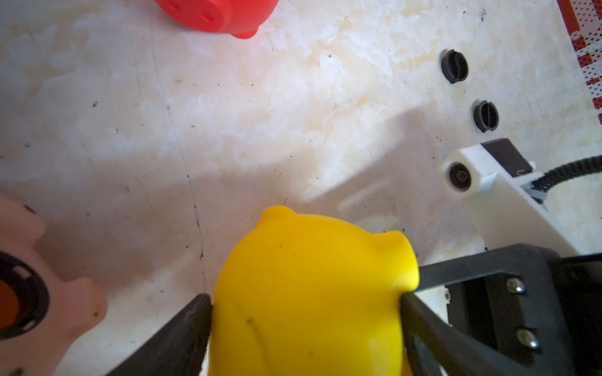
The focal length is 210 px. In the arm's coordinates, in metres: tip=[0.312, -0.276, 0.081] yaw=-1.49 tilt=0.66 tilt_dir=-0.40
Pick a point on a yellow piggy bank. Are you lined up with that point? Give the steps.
Yellow piggy bank: at (314, 279)
Going straight down, the gripper lands at: (304, 305)
Offset right in the image ≈ -0.002 m
Offset up in the image ≈ 0.016 m
Image right, in the arm's axes = (cos(yaw), sin(yaw)) = (cos(-1.49), sin(-1.49)) = (0.081, -0.997)
Image up, in the arm's axes = (-sin(yaw), cos(yaw)) = (0.997, 0.081)
Move = offset right × image right + offset up × image up = -0.002 × (0.081, -0.997) + 0.016 × (0.997, 0.081) = (0.016, 0.003) m
Goal = tip + move = (0.312, -0.276) + (0.016, 0.003) = (0.328, -0.273) m
Distance to move = √(0.016² + 0.003²) = 0.016 m
Lined up (within 0.02 m)? 0.016 < 0.02, so yes
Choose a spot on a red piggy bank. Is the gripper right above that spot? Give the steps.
Red piggy bank: at (235, 17)
Going straight down, the gripper lands at: (304, 305)
Offset right in the image ≈ -0.032 m
Offset up in the image ≈ 0.147 m
Image right, in the arm's axes = (cos(yaw), sin(yaw)) = (cos(-1.49), sin(-1.49)) = (0.081, -0.997)
Image up, in the arm's axes = (-sin(yaw), cos(yaw)) = (0.997, 0.081)
Move = offset right × image right + offset up × image up = -0.032 × (0.081, -0.997) + 0.147 × (0.997, 0.081) = (0.144, 0.044) m
Goal = tip + move = (0.312, -0.276) + (0.144, 0.044) = (0.456, -0.232) m
Distance to move = √(0.144² + 0.044²) = 0.151 m
Lined up (within 0.02 m)? 0.151 ≥ 0.02, so no
